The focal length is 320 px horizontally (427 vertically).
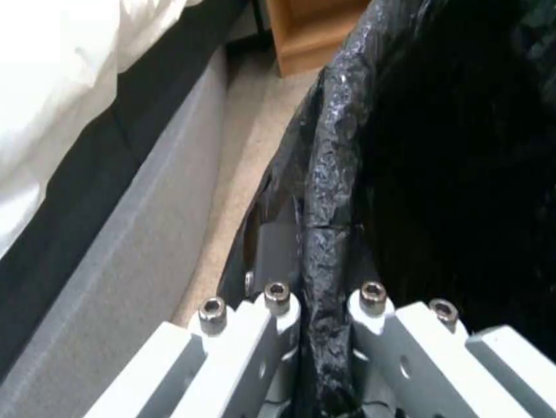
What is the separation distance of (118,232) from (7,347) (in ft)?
0.526

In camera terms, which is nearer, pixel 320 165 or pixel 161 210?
pixel 320 165

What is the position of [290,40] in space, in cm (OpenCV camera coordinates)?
(4.6, -44.4, 112.4)

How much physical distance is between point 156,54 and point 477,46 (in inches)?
22.35

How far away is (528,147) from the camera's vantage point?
0.169 meters

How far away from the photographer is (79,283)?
399 millimetres

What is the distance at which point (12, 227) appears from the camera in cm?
31.4

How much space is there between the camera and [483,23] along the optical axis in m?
0.140

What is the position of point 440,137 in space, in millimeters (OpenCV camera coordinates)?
(89, -29, 173)

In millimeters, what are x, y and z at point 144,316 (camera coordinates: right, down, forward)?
(-206, 124, 493)

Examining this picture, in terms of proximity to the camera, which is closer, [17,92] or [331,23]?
[17,92]

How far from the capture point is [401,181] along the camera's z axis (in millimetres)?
187

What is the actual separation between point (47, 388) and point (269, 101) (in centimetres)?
82.7

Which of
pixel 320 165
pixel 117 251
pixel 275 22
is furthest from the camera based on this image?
pixel 275 22

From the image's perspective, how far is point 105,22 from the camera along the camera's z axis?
40.0 cm

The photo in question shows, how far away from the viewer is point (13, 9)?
0.992ft

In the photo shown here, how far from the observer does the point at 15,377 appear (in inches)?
12.85

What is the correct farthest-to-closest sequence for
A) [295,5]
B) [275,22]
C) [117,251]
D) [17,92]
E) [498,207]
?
[295,5] → [275,22] → [117,251] → [17,92] → [498,207]

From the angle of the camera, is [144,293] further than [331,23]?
No

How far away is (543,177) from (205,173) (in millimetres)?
609

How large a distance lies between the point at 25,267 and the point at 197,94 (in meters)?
0.456

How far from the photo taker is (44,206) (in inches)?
14.49

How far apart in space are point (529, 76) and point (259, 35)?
52.99 inches
